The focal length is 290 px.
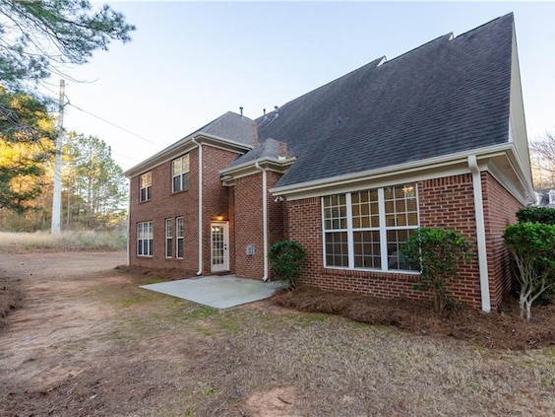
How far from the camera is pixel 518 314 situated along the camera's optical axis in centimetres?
459

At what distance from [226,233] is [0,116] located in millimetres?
7437

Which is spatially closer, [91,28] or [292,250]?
[91,28]

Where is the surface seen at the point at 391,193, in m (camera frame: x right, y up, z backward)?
(2.39, 0.31, -5.96)

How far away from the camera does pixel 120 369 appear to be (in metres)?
3.51

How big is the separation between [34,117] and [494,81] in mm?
10712

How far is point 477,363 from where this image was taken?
10.8 feet

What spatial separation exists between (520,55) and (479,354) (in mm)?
10606

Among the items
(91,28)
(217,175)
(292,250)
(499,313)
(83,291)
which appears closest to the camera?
(499,313)

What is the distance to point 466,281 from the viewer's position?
15.9 ft

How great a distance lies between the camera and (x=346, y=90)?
12.0m

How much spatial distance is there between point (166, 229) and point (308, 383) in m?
11.8

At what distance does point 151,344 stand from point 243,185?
6662 mm

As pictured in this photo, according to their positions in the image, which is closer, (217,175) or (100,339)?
(100,339)

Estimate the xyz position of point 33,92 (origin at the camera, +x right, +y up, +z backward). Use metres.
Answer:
(-5.42, 2.59, -6.51)

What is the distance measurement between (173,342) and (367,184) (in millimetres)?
4747

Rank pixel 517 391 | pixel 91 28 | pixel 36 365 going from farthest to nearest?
pixel 91 28, pixel 36 365, pixel 517 391

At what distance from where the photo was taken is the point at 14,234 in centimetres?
2615

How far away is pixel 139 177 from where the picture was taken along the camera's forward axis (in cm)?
1601

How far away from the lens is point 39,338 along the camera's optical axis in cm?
486

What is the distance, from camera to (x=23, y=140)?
6.80 m

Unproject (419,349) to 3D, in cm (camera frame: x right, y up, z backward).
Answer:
(189, -186, -375)

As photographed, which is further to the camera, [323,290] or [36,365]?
[323,290]
